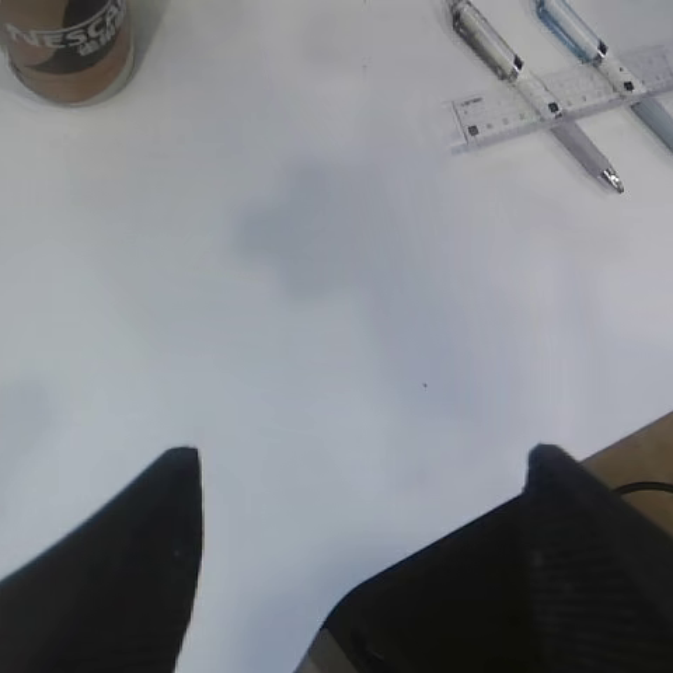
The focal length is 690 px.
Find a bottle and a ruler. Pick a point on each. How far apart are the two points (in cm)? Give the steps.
Bottle: at (68, 48), depth ≈ 28.2 cm
Ruler: at (488, 118), depth ≈ 37.5 cm
Offset in the image plane ≈ 18.9 cm
Depth offset = 37.5 - 28.2 = 9.3 cm
Total distance = √(offset in the image plane² + depth offset²) = √(18.9² + 9.3²) = 21.1 cm
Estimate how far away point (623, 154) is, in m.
0.396
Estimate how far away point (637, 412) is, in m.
0.371
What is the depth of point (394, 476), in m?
0.337
